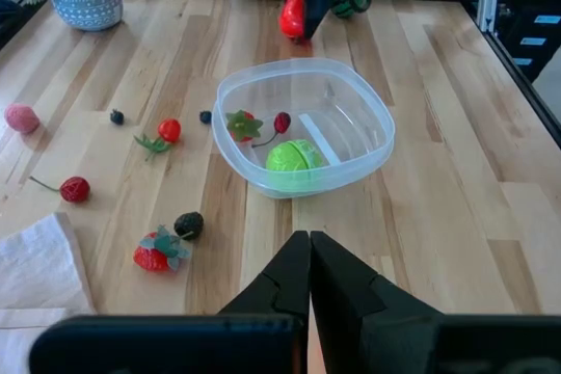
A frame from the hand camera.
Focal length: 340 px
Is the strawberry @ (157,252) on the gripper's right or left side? Pretty sure it's left.
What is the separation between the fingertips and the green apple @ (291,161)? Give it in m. Close to 0.196 meters.
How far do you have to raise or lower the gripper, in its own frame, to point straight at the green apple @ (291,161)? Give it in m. Move the gripper 0.023 meters down.
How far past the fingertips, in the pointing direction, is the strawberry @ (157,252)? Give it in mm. 143 millimeters ahead.
